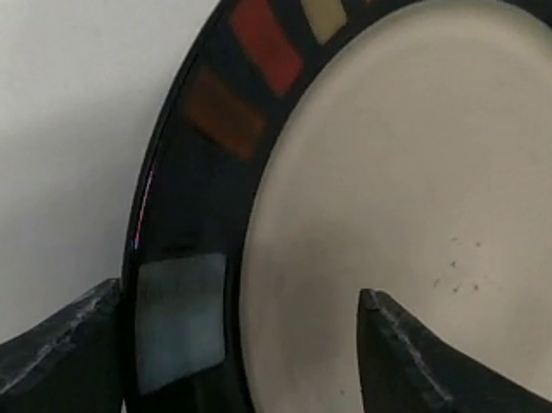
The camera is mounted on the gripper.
i need the depth for point <447, 247>
In mm, please.
=> ~208 millimetres
Report the depth value at point <310, 47>. In mm, please.
=> ~164 millimetres
What depth would a depth sensor at the camera report for point <255, 166> in mm?
=> ~161 millimetres
Which is further into the scene, point <476, 94> or point <217, 31>?
=> Point <476, 94>
How far does the camera sit from point <194, 156> in mm?
=> ~144 millimetres
Could you estimate how far point <173, 163> is from the camera in mm?
=> ~140 millimetres
